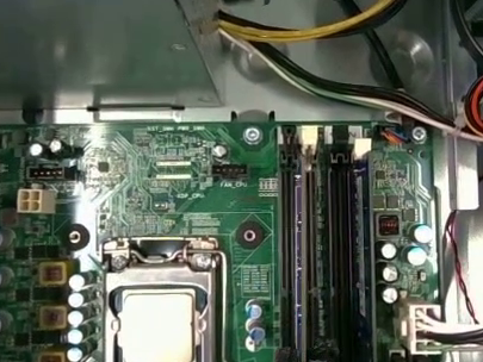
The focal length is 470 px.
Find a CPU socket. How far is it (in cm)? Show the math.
Position in the image: (160, 318)
Edge pixels: (104, 318), (216, 318)
Apparent span = 216 - 104 = 112 px
True span ≈ 4.6 cm
Distance from the camera = focal length * true span / apparent span = 470 * 4.6 / 112 = 19.3 cm
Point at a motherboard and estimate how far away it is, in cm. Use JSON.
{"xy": [97, 276], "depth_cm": 20.0}
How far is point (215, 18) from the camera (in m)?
0.19
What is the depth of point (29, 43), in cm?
13.7
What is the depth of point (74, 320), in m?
0.19
